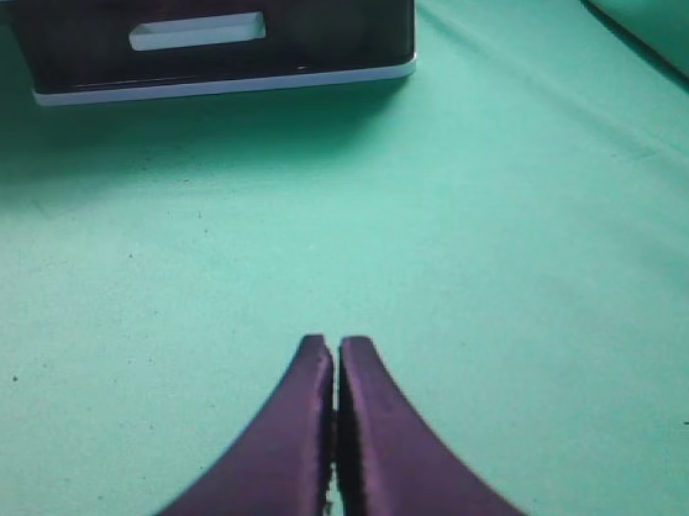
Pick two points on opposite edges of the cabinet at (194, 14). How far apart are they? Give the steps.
Actual span ~ 31.9 cm
Edges: (6, 14), (414, 14)
Apparent span = 414 - 6 = 408 px
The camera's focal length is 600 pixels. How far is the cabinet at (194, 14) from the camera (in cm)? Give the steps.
Distance = focal length * actual span / apparent span = 600 * 31.9 / 408 = 46.9 cm
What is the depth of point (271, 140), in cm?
44.1
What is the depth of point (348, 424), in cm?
9.3
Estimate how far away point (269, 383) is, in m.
0.276
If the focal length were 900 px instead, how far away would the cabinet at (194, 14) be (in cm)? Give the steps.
Distance = focal length * actual span / apparent span = 900 * 31.9 / 408 = 70.4 cm
